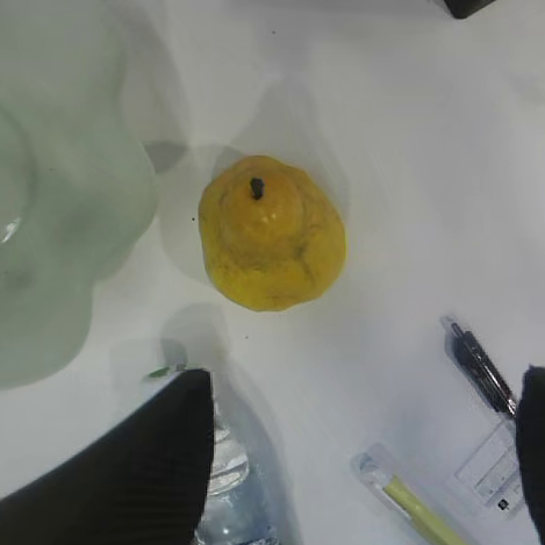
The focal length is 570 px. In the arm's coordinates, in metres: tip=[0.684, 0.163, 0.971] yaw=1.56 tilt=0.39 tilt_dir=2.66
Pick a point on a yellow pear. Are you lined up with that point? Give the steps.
Yellow pear: at (272, 232)
Where the gripper would land: (295, 311)
Gap right in the picture ≈ -0.015 m
Gap up in the picture ≈ 0.041 m
Picture right, in the arm's axes = (cos(yaw), sin(yaw)) = (cos(1.56), sin(1.56)) = (0.011, 1.000)
Picture up, in the arm's axes = (-sin(yaw), cos(yaw)) = (-1.000, 0.011)
Move = gap right * picture right + gap up * picture up = -0.015 * (0.011, 1.000) + 0.041 * (-1.000, 0.011) = (-0.041, -0.015) m
New position = tip + move = (0.684, 0.163) + (-0.041, -0.015) = (0.643, 0.148) m
Distance to move = sqrt((-0.041)^2 + (-0.015)^2) = 0.044 m
Lined up (within 0.02 m)? 0.044 >= 0.02, so no
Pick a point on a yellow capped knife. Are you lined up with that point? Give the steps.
Yellow capped knife: at (431, 524)
Where the gripper would land: (295, 311)
Gap right in the picture ≈ 0.074 m
Gap up in the picture ≈ -0.116 m
Picture right, in the arm's axes = (cos(yaw), sin(yaw)) = (cos(1.56), sin(1.56)) = (0.011, 1.000)
Picture up, in the arm's axes = (-sin(yaw), cos(yaw)) = (-1.000, 0.011)
Move = gap right * picture right + gap up * picture up = 0.074 * (0.011, 1.000) + (-0.116) * (-1.000, 0.011) = (0.117, 0.073) m
New position = tip + move = (0.684, 0.163) + (0.117, 0.073) = (0.801, 0.236) m
Distance to move = sqrt(0.117^2 + 0.073^2) = 0.138 m
Lined up (within 0.02 m)? 0.138 >= 0.02, so no
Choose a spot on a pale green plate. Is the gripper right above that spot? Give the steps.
Pale green plate: at (36, 267)
Where the gripper would land: (295, 311)
Gap right in the picture ≈ -0.126 m
Gap up in the picture ≈ 0.024 m
Picture right, in the arm's axes = (cos(yaw), sin(yaw)) = (cos(1.56), sin(1.56)) = (0.011, 1.000)
Picture up, in the arm's axes = (-sin(yaw), cos(yaw)) = (-1.000, 0.011)
Move = gap right * picture right + gap up * picture up = -0.126 * (0.011, 1.000) + 0.024 * (-1.000, 0.011) = (-0.025, -0.126) m
New position = tip + move = (0.684, 0.163) + (-0.025, -0.126) = (0.659, 0.037) m
Distance to move = sqrt((-0.025)^2 + (-0.126)^2) = 0.128 m
Lined up (within 0.02 m)? 0.128 >= 0.02, so no
